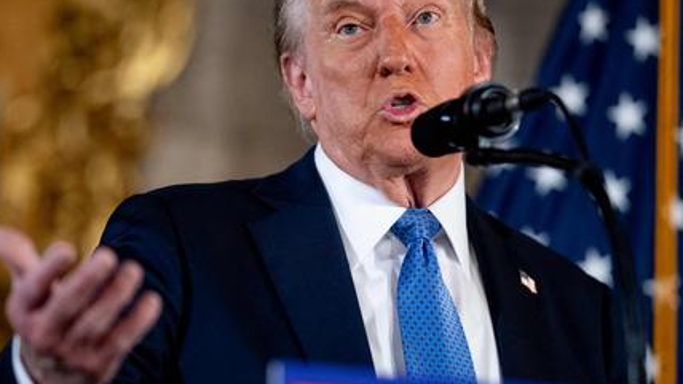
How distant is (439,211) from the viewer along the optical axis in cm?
484

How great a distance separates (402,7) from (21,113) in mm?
4229

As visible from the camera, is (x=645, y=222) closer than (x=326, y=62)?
No

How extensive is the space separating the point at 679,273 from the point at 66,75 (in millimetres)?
2371

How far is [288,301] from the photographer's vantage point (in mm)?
4417

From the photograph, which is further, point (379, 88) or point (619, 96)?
point (619, 96)

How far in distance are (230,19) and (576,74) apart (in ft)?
6.44

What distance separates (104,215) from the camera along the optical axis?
9218mm

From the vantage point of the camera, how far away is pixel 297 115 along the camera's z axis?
17.9ft

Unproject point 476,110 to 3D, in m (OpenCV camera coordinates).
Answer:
(0.18, -0.11, 3.70)

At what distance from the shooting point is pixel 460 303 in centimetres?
471

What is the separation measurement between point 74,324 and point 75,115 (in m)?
6.29

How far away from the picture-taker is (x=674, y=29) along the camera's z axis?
779 centimetres

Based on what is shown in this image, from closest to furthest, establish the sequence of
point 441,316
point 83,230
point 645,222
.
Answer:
point 441,316
point 645,222
point 83,230

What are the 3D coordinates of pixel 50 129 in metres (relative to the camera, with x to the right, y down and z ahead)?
(-0.93, -0.20, 9.12)

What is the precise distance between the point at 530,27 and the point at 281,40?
588 cm

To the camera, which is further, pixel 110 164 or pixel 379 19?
pixel 110 164

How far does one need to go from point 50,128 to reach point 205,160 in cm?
69

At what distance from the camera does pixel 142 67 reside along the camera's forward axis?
9.30 metres

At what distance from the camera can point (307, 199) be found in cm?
480

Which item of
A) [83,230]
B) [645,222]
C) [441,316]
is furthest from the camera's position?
[83,230]

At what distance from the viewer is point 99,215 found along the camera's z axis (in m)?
9.23

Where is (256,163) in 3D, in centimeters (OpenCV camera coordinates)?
(-29, -10, 983)
